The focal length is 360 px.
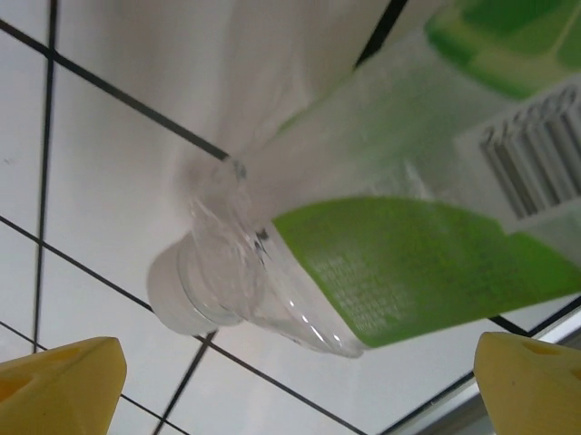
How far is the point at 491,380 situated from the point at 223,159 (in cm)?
10.3

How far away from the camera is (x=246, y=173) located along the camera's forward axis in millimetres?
74

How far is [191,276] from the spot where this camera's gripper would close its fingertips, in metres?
0.036

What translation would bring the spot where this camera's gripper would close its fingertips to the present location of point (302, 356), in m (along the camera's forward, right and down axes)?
(0.074, 0.004, 0.029)

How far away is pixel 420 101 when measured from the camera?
0.052 meters

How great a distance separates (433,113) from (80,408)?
0.089 meters

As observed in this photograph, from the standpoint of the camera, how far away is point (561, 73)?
43 millimetres

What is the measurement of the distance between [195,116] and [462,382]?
0.148 m

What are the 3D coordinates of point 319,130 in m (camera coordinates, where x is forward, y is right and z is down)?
(0.063, 0.005, -0.016)

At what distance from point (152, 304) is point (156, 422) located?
0.180 meters

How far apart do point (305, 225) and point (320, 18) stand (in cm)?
6.7

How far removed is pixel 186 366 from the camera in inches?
7.83

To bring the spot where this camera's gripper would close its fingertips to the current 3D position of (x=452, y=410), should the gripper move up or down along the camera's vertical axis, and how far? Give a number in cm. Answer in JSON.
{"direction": "down", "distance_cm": 4.8}

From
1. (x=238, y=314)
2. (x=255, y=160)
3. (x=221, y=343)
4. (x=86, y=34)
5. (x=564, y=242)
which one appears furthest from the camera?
(x=221, y=343)

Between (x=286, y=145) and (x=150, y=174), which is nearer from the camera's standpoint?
(x=286, y=145)

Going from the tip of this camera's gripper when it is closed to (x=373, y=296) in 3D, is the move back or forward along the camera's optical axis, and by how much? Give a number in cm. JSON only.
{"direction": "back", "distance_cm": 2.8}

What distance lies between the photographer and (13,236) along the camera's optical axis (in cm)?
18.8

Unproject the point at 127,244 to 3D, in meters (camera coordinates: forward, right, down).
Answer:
(0.165, -0.075, 0.011)

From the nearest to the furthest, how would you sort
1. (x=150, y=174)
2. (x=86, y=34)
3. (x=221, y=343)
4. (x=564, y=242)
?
(x=564, y=242) < (x=86, y=34) < (x=150, y=174) < (x=221, y=343)

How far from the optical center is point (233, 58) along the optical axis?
0.110 metres

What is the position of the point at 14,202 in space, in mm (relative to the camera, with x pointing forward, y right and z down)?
(174, -135, -9)

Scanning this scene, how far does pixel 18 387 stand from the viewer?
0.230ft

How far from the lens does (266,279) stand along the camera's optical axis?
0.246 ft

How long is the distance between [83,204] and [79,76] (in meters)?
0.057

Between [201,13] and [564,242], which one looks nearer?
[564,242]

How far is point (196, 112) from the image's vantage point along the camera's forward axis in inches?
4.82

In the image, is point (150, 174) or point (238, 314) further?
point (150, 174)
